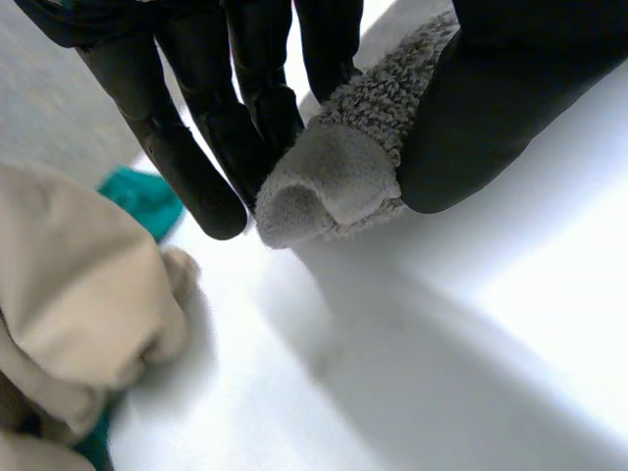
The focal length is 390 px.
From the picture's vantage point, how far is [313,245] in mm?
287

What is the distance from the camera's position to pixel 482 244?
0.21m

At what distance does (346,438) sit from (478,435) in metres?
0.07

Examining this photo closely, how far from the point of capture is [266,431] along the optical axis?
0.744 feet

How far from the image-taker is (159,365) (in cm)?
30.7

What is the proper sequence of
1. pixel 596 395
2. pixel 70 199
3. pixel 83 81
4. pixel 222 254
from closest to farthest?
pixel 596 395 < pixel 70 199 < pixel 222 254 < pixel 83 81

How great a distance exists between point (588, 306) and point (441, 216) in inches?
3.62

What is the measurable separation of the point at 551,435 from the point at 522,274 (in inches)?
2.87

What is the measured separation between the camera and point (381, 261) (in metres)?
0.24

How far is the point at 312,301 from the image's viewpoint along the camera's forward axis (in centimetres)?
25.9

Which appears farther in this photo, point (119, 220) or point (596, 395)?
point (119, 220)

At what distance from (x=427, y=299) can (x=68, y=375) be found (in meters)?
0.22

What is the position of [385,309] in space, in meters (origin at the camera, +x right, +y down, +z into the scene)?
(0.041, 0.041, 0.225)

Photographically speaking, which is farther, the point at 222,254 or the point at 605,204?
the point at 222,254

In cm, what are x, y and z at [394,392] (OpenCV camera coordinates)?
(4.1, 7.9, 19.8)

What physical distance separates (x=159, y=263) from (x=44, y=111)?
480 mm

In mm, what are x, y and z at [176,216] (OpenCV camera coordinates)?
(-154, -25, 427)

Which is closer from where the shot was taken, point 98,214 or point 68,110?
point 98,214

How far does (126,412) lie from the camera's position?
300 mm

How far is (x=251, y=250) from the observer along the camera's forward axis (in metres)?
0.33

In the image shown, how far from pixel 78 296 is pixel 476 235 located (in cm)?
23.5

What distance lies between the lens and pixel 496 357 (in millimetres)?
181

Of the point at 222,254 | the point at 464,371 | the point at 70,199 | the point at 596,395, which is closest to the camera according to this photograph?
the point at 596,395
